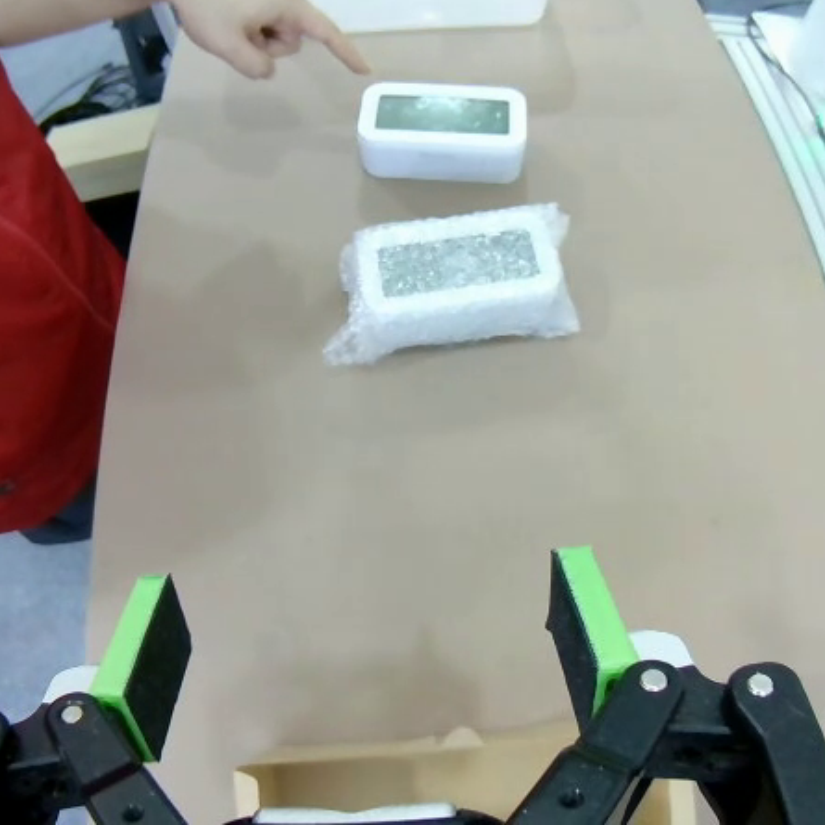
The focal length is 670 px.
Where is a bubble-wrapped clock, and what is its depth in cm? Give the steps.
Pixel: (462, 277)
Edge pixels: (349, 297), (562, 269)
Apparent size = √((562 - 349)² + (297 - 269)²) = 215 px
Actual size ≈ 14.8 cm
Distance from the camera = focal length × actual size / apparent size = 670 × 14.8 / 215 = 46.1 cm
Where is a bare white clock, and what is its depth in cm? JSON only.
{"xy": [444, 130], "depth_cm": 51.0}
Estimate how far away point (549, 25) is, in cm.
61.2
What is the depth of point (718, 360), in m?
0.462
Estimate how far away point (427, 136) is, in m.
0.509
